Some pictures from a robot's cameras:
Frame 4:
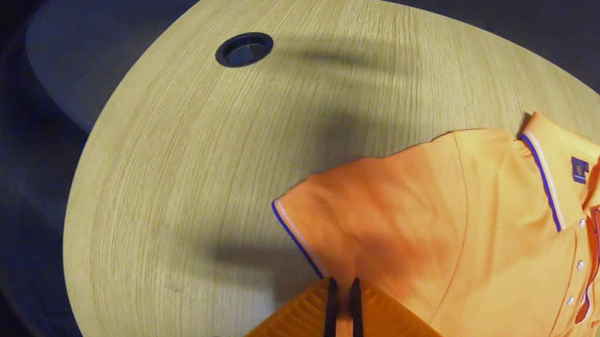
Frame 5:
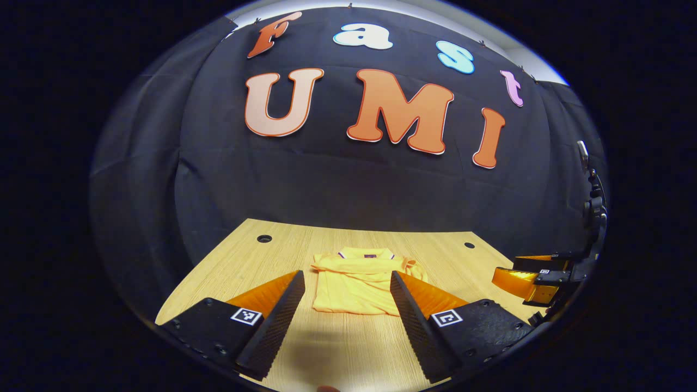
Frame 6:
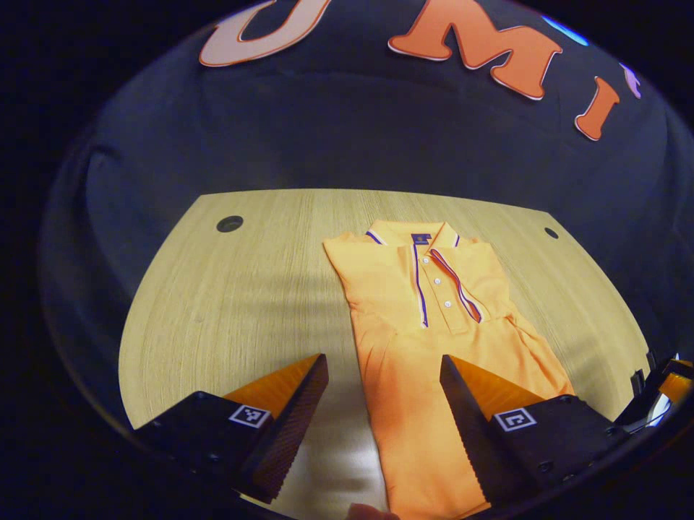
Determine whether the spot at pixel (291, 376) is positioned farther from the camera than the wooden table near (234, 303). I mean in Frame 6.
no
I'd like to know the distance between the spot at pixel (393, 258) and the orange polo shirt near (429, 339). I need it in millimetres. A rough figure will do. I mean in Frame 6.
156
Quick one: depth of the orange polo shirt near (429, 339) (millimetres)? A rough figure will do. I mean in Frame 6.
267
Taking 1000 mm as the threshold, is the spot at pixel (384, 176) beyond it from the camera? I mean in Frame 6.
no
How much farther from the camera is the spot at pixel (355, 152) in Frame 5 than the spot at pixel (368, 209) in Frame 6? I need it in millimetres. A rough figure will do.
100
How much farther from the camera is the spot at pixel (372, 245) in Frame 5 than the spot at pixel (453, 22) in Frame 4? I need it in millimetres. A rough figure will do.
411
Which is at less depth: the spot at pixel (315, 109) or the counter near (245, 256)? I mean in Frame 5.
counter near (245, 256)
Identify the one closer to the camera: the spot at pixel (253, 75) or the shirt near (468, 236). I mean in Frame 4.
shirt near (468, 236)
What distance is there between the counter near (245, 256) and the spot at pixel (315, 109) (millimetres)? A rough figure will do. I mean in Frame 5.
605
